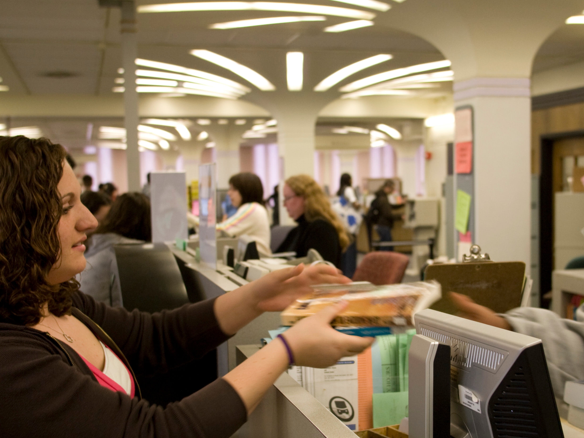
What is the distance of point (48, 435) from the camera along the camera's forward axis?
1184 millimetres

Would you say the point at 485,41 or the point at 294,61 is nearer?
the point at 485,41

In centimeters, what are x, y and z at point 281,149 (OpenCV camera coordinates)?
(-18, -139, 1501)

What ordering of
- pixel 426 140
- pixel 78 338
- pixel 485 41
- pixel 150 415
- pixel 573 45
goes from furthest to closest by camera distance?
1. pixel 426 140
2. pixel 573 45
3. pixel 485 41
4. pixel 78 338
5. pixel 150 415

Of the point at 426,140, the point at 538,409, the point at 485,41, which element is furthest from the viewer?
the point at 426,140

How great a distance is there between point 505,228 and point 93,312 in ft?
20.5

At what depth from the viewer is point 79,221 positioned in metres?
1.50

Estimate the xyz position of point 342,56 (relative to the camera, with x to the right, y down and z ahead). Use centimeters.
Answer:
(77, -241, 1113)

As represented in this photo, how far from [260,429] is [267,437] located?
88 millimetres

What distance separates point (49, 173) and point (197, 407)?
0.51 meters

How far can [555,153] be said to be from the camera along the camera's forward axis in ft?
38.7

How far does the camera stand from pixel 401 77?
13458mm

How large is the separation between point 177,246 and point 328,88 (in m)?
9.76

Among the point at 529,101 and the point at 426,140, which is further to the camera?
the point at 426,140

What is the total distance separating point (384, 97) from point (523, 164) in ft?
31.3

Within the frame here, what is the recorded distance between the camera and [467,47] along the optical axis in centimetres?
741

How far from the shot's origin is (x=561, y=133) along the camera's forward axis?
11344mm

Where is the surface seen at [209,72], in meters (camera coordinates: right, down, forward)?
(-1.35, -2.43, 12.69)

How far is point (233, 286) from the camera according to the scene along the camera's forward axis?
2.98 meters

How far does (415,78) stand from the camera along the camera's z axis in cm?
1354

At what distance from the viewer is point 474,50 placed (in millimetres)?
7327

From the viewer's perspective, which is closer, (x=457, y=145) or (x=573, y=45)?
(x=457, y=145)

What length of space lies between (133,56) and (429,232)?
326 inches
